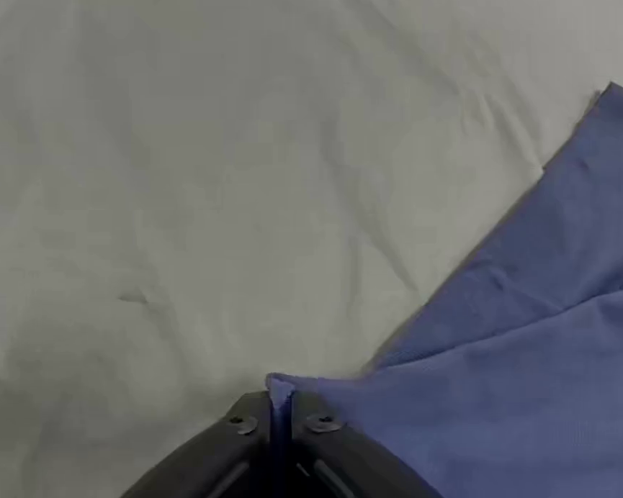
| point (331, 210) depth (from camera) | 17.9 cm |
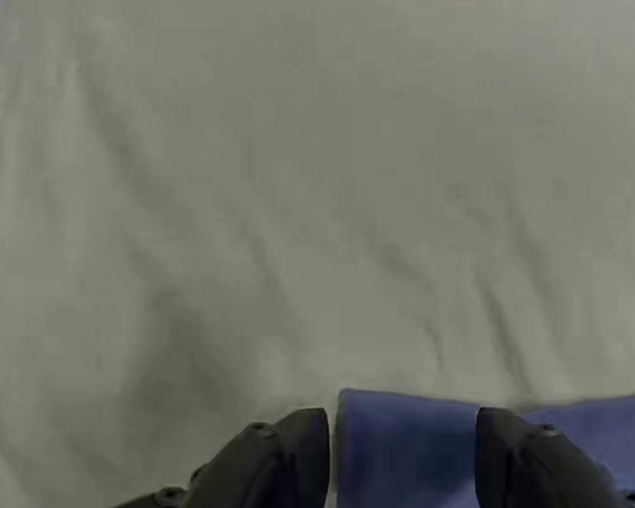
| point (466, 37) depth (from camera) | 22.0 cm |
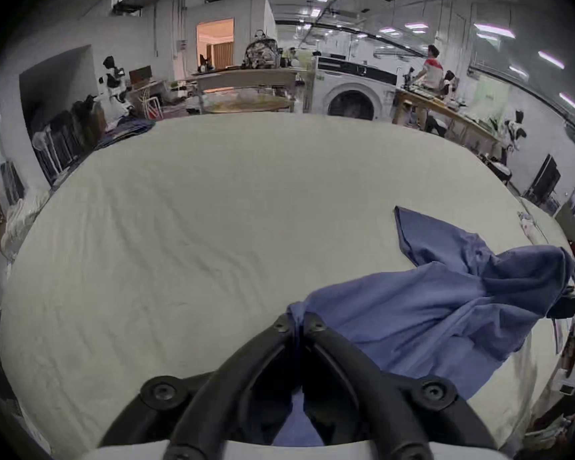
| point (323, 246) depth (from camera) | 25.9 cm |
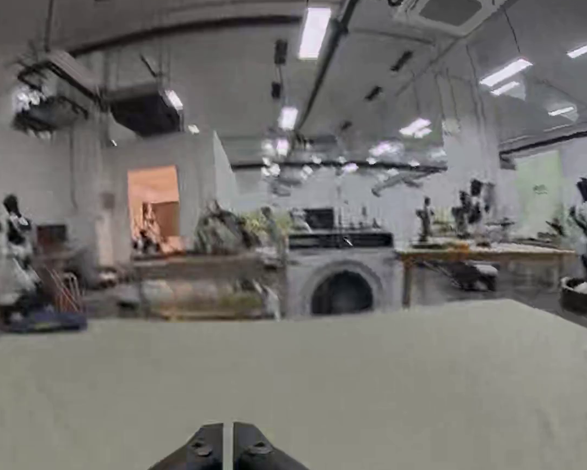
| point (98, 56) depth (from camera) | 491.9 cm |
